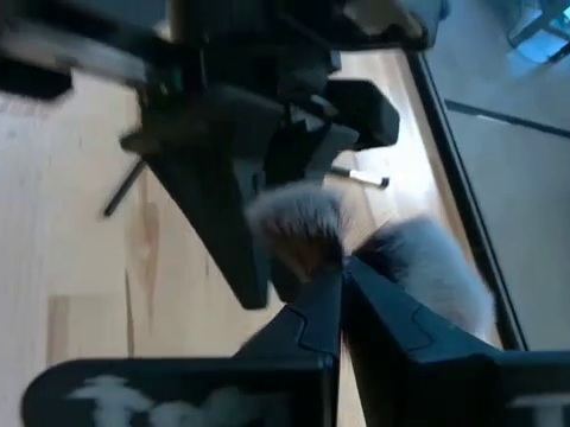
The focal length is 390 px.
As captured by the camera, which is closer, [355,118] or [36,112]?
[355,118]

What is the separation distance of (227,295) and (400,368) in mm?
242

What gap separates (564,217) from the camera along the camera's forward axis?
2178 millimetres

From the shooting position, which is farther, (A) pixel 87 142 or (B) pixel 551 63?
(B) pixel 551 63

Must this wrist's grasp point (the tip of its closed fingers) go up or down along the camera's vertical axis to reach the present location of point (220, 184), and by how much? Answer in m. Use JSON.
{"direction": "up", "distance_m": 0.028}

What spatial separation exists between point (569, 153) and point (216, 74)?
10.345 ft

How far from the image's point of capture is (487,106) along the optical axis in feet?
7.424

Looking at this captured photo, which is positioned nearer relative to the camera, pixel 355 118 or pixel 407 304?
pixel 407 304

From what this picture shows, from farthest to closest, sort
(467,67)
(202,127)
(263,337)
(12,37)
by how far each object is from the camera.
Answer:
1. (467,67)
2. (202,127)
3. (12,37)
4. (263,337)

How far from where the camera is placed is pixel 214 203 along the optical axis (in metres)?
0.144

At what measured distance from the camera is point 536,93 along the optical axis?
2.668m

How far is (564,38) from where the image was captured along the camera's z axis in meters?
2.819

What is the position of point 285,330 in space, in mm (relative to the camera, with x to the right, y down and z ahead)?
(0, 20, 66)

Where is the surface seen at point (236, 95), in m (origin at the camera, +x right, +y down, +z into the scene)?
(-0.015, -0.037, 0.123)

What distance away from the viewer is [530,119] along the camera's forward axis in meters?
2.459

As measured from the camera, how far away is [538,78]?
276.6cm

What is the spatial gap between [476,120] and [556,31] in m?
1.382

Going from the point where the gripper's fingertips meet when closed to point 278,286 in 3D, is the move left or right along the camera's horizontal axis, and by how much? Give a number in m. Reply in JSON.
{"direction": "left", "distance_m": 0.020}

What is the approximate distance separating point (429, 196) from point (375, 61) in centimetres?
19.1

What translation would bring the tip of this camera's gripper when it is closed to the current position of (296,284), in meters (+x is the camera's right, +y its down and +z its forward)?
(-0.013, 0.011, 0.049)

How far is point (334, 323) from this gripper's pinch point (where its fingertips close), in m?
0.041

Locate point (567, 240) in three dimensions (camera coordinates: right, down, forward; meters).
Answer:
(1.618, 0.153, 2.099)

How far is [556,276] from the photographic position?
1.918 m

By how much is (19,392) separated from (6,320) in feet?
0.133

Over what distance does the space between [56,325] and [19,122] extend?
142 millimetres

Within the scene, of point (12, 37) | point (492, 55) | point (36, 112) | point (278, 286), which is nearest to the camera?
point (12, 37)

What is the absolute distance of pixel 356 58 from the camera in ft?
1.553
